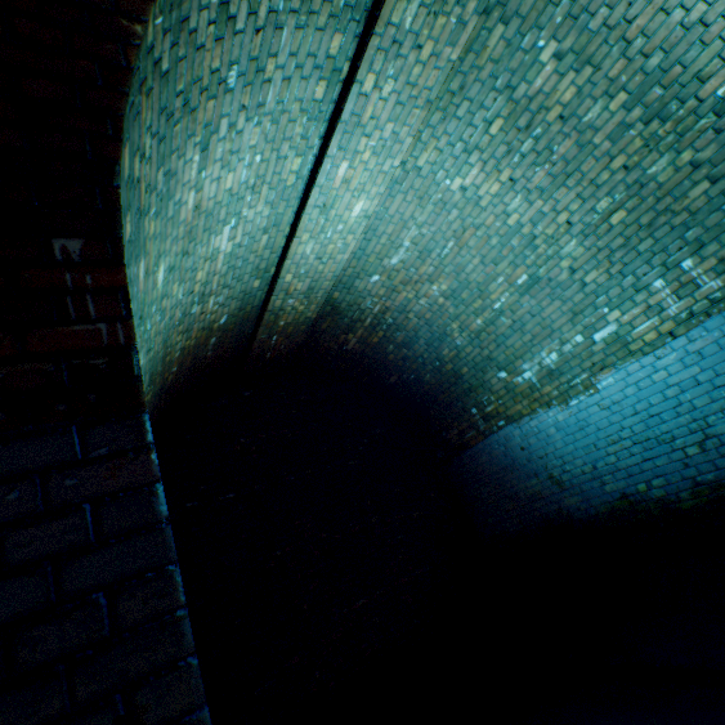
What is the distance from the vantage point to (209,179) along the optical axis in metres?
2.89

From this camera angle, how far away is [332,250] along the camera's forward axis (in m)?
4.73

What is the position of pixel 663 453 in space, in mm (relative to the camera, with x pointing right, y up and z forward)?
(3034, -923, 4157)

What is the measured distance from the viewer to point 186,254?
3.21 m

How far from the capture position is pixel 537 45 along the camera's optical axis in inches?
135

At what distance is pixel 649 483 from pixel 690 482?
0.37 meters

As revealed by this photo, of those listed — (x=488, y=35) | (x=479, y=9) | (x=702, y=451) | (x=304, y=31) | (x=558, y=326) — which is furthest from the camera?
(x=558, y=326)

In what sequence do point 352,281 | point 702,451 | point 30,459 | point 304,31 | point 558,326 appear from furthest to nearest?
point 352,281 > point 558,326 > point 702,451 > point 304,31 > point 30,459

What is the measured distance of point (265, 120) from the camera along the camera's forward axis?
3018 millimetres

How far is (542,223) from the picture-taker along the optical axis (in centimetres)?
444

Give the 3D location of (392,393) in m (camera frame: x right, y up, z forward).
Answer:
(0.51, -0.54, 7.17)

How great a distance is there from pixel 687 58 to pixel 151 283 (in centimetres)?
431

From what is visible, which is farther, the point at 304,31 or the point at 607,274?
the point at 607,274

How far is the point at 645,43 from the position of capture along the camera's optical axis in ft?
10.8

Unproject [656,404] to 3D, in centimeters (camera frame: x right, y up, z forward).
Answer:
(295, -43, 416)

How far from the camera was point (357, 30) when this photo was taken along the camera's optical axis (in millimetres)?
2953

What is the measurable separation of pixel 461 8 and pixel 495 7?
14.6 inches

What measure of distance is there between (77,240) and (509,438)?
549cm

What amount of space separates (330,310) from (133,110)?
447 cm

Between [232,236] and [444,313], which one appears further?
[444,313]

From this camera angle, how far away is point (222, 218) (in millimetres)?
3419

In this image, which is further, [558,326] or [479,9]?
[558,326]

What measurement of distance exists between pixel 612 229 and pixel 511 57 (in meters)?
1.83
